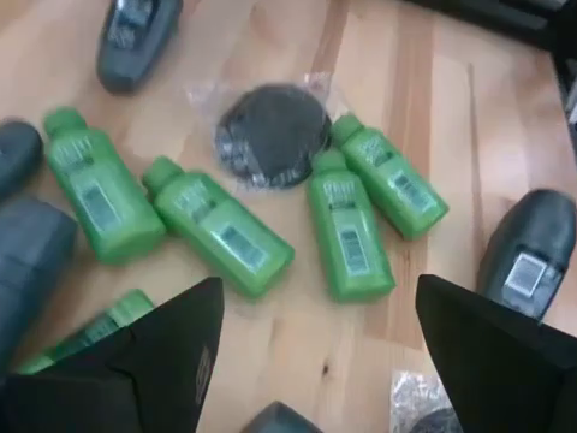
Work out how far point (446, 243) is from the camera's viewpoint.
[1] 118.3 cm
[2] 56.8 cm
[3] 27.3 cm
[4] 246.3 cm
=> [3] 27.3 cm
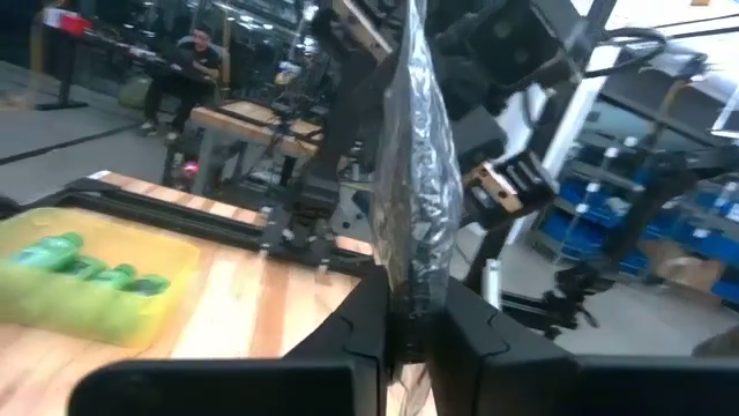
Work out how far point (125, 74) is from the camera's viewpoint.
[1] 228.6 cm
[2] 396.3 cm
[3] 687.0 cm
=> [2] 396.3 cm
